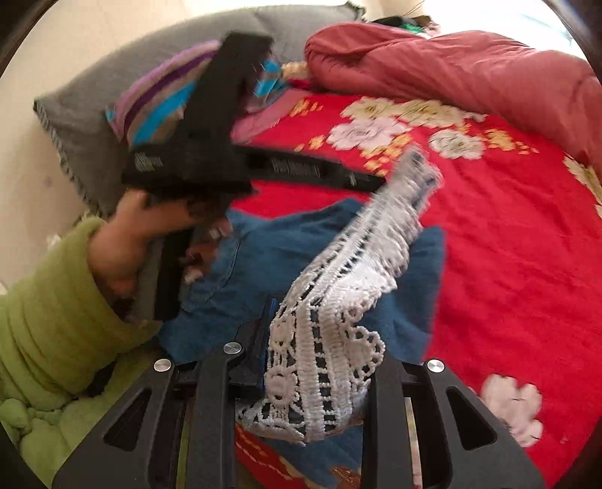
nearer of the spot at pixel <126, 378> and the spot at pixel <283, 191>: The spot at pixel <126, 378>.
camera range to the spot at pixel <285, 160>: 0.105 metres.
the spot at pixel <484, 259> → the spot at pixel <126, 378> length: 0.389 metres.
dist the spot at pixel <396, 117> to the spot at pixel <248, 348>: 0.519 metres.
the spot at pixel <463, 149> or the spot at pixel <484, 259> farther away: The spot at pixel <463, 149>.
front-most of the spot at pixel <396, 117>, the spot at pixel <248, 348>: The spot at pixel <248, 348>.
